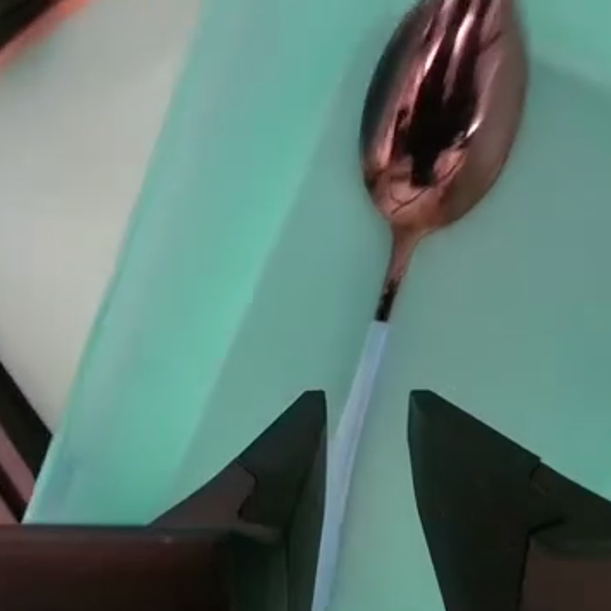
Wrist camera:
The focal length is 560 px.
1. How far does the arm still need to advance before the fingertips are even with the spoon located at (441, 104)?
About 0.044 m
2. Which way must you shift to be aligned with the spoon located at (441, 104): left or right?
Right
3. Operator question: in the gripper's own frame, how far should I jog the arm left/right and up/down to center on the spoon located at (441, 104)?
Right by 0.020 m, up by 0.057 m
